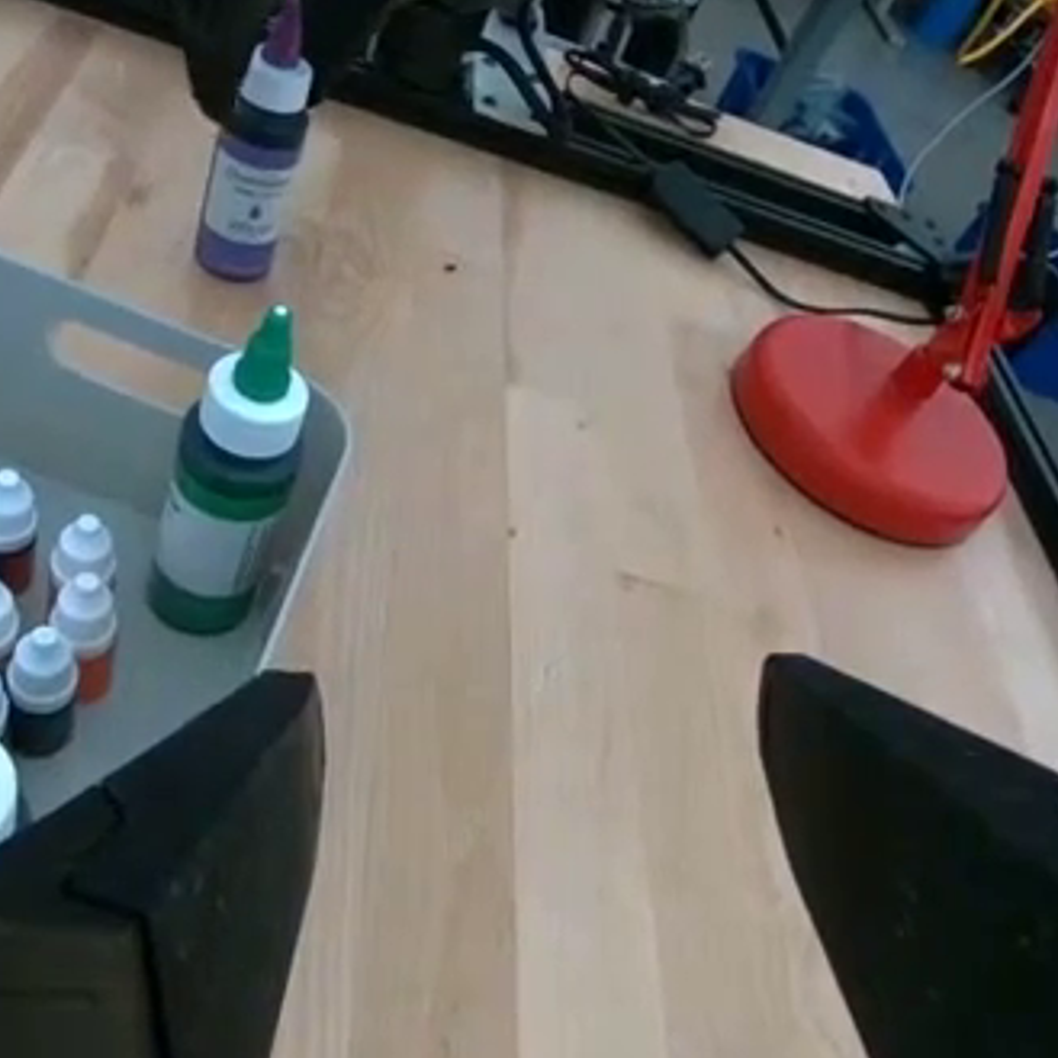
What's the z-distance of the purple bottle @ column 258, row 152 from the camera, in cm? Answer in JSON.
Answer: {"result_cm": 41.2}
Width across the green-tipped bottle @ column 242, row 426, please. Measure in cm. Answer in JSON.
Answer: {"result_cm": 3.3}
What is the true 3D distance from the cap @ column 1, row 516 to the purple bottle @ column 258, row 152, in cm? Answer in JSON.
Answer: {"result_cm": 19.7}
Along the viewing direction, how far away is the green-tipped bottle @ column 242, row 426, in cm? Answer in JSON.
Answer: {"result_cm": 26.7}
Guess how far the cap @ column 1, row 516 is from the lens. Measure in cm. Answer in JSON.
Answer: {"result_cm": 28.9}
